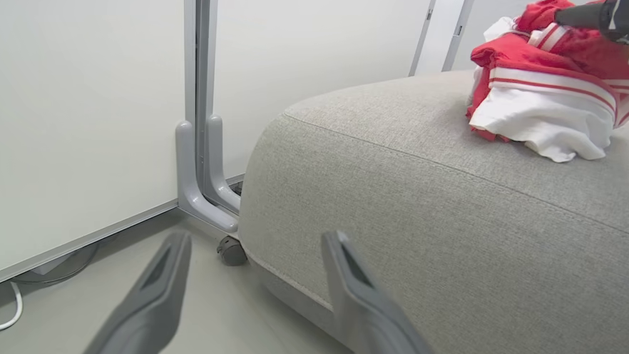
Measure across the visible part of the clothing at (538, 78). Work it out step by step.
Physical size: about 14.7 cm
Endpoints: (486, 38), (610, 133)
Size in pixels = sqrt((610 - 486)^2 + (133 - 38)^2) = 156 px
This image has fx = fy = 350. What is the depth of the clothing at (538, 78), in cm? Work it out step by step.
Depth = focal length * physical size / size in pixels = 350 * 14.7 / 156 = 33.0 cm
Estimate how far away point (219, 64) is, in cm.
67.8
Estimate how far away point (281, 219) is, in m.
0.464
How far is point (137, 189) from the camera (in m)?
0.650
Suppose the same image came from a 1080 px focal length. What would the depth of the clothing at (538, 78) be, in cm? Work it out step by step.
Depth = focal length * physical size / size in pixels = 1080 * 14.7 / 156 = 101.8 cm
